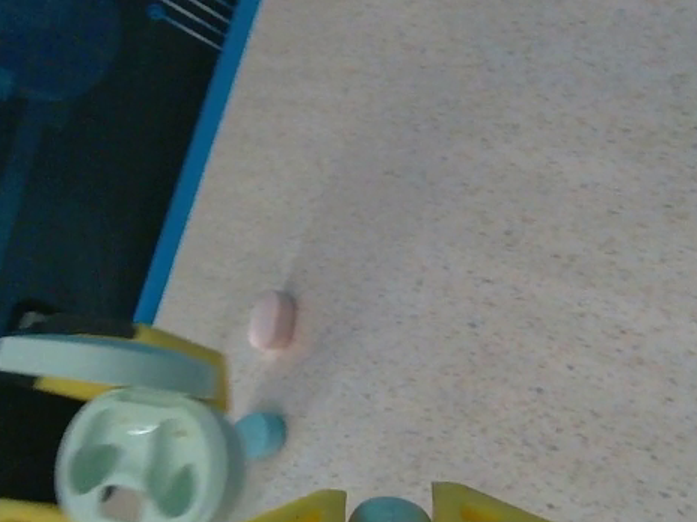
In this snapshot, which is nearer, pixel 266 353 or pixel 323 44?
pixel 266 353

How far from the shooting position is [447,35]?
522 mm

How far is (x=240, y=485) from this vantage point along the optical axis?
0.151m

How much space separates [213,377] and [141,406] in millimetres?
30

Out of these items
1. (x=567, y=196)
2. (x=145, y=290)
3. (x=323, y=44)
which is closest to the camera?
(x=567, y=196)

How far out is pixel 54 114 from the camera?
2.346ft

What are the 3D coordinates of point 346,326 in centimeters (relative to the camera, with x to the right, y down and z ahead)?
(-0.2, 6.0, 52.5)

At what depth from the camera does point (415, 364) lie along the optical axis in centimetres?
46.2

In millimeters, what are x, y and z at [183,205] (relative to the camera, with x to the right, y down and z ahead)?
(-220, -73, 799)

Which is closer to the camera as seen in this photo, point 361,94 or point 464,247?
point 464,247

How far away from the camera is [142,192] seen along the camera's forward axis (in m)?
0.803

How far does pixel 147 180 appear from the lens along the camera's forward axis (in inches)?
31.58

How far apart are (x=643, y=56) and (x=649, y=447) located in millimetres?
257

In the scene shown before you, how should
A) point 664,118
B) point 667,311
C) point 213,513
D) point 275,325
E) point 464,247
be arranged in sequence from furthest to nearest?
point 275,325 → point 464,247 → point 664,118 → point 667,311 → point 213,513

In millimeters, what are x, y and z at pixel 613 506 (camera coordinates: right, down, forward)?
(160, 147, 333)

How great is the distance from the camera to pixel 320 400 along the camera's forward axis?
0.526 m

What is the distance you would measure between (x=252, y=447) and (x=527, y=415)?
273mm

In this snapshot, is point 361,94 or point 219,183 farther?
point 219,183

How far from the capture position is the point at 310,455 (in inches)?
20.39

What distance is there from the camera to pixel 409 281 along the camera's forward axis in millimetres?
486

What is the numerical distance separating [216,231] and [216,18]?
30.6cm

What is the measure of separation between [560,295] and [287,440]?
0.290m

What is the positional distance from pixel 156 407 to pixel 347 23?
55.2 centimetres
